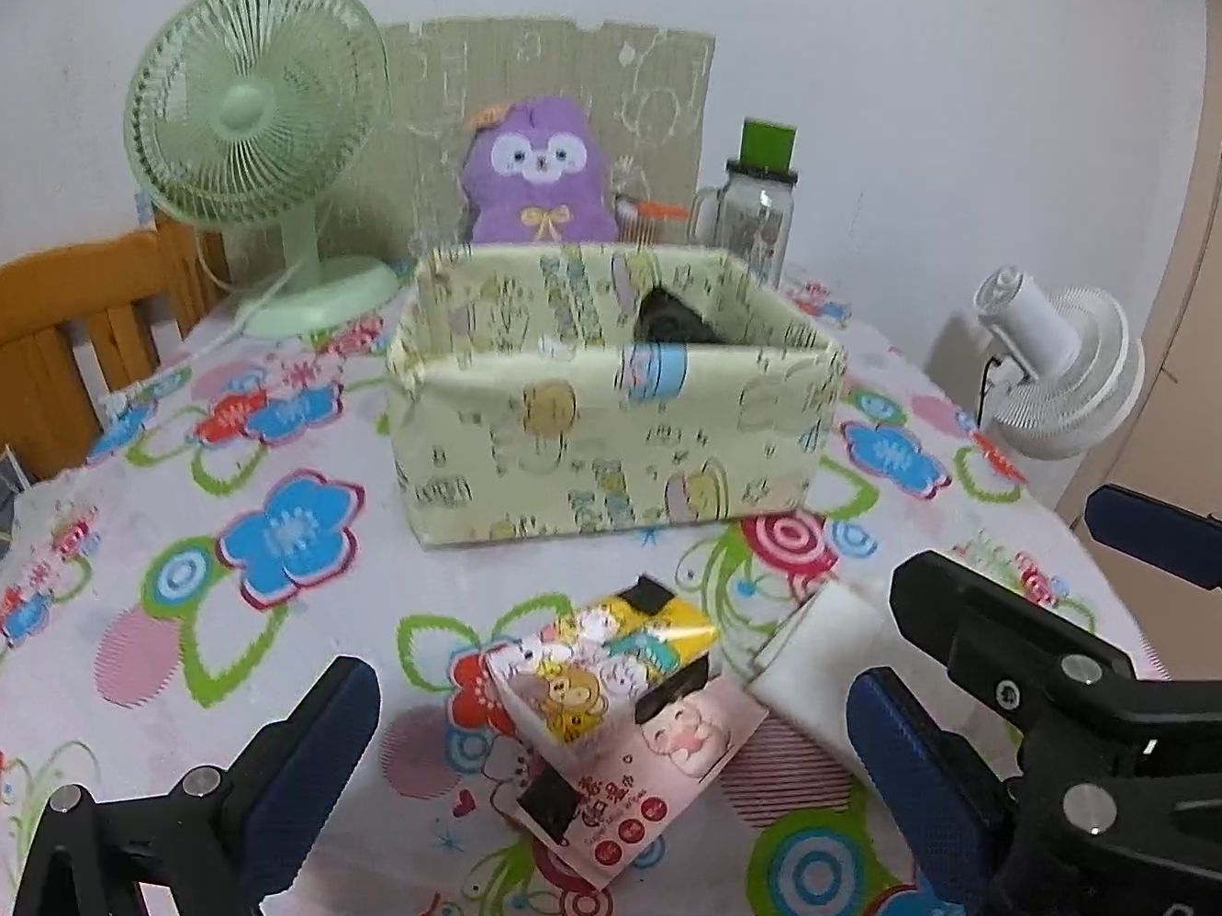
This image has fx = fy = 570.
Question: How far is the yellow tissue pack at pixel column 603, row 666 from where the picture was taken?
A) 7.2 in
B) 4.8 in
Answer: A

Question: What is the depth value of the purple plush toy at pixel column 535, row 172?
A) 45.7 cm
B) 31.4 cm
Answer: A

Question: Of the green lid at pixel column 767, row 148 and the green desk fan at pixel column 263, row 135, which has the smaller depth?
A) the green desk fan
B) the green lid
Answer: A

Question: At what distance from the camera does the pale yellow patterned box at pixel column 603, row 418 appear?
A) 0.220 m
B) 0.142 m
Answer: A

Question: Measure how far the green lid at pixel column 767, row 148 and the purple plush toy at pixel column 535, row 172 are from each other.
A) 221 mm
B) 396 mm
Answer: A

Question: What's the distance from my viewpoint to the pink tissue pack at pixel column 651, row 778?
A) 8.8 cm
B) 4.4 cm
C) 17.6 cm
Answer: C

